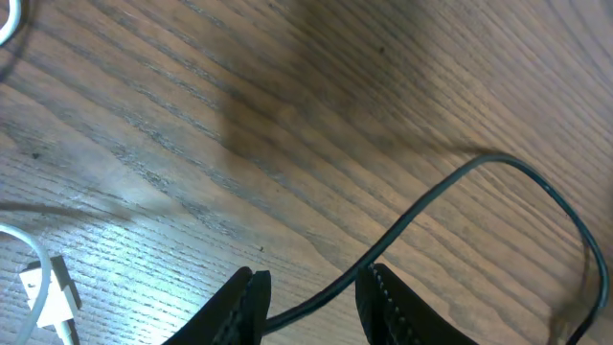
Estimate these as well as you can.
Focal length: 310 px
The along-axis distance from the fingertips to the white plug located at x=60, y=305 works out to 2.4 cm.
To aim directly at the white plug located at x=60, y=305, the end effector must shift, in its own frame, down.
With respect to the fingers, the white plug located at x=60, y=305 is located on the left.
